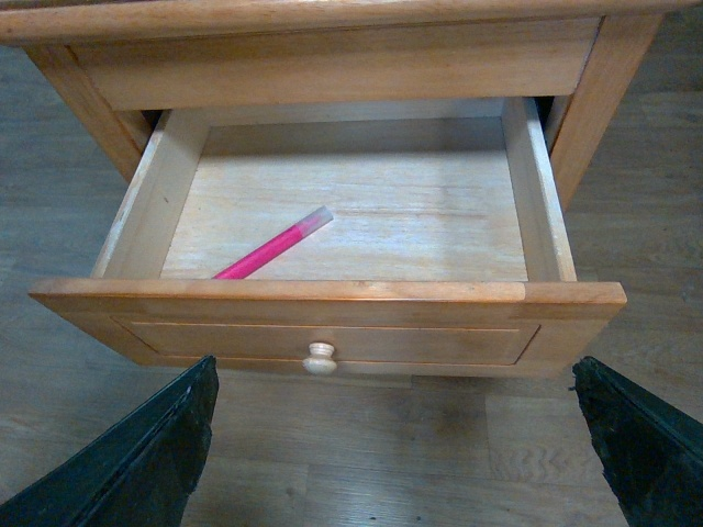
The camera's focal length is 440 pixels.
**Locate the open top drawer and estimate the distance from the camera (cm). It may not be in the frame, in which case answer null.**
[331, 292], 26.3 cm

**Find a pink marker and give the pixel. It may not be in the frame, in which case answer null.**
[272, 248]

